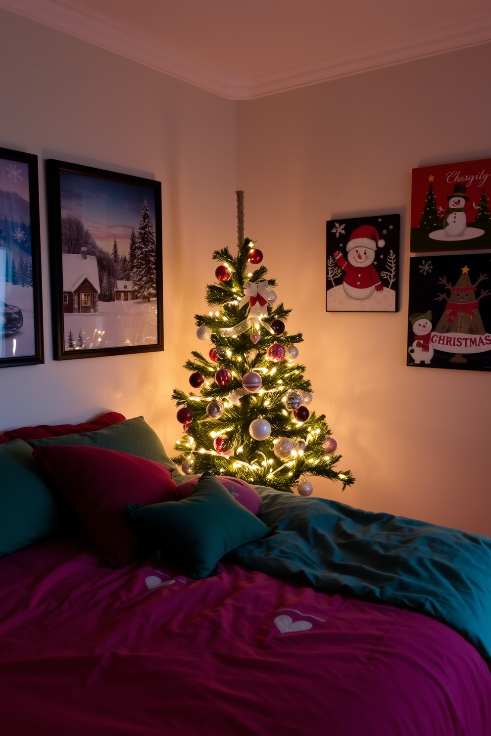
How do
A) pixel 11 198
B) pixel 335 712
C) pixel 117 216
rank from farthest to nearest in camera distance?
1. pixel 117 216
2. pixel 11 198
3. pixel 335 712

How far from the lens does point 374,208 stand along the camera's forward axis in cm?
324

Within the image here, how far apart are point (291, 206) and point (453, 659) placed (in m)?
2.66

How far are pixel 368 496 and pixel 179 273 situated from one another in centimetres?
166

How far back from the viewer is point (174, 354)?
348 centimetres

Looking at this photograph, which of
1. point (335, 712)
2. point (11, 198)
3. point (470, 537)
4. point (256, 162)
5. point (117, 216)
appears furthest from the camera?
point (256, 162)

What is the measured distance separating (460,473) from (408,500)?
0.34m

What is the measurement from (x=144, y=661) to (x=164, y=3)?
8.57ft

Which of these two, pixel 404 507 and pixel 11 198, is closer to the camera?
pixel 11 198

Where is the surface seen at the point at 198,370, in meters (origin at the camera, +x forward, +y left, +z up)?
(3.11, 0.24, -0.01)

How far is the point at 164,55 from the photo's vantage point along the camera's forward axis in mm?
3154

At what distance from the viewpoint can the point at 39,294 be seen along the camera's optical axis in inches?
106

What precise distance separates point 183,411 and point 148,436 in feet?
1.01

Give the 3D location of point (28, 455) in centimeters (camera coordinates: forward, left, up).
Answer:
(223, 80, -32)

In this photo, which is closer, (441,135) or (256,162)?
(441,135)

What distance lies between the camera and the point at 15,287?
8.48 feet

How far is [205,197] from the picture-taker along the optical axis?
140 inches

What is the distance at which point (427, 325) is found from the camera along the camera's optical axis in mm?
3078

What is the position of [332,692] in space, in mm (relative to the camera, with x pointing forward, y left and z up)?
(1262, -183, -679)

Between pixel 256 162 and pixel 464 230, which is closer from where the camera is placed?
pixel 464 230

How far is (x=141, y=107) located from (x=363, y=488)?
2.38 m

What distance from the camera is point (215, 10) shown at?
272 centimetres

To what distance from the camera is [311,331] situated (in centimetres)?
354
